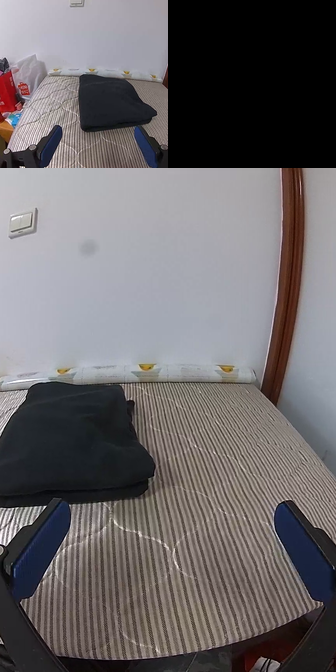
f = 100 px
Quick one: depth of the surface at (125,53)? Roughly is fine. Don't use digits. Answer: Sixty-five centimetres
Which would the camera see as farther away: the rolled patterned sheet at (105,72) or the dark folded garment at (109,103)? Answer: The rolled patterned sheet
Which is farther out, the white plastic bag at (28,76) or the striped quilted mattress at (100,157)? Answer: The white plastic bag
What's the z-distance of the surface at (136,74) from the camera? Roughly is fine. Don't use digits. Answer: Sixty-eight centimetres
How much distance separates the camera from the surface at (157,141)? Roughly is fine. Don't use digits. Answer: Twenty-four centimetres
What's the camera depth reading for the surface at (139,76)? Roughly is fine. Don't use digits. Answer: Sixty-six centimetres
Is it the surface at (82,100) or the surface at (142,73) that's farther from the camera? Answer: The surface at (142,73)
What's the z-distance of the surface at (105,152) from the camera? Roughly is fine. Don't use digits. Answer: Twenty-three centimetres
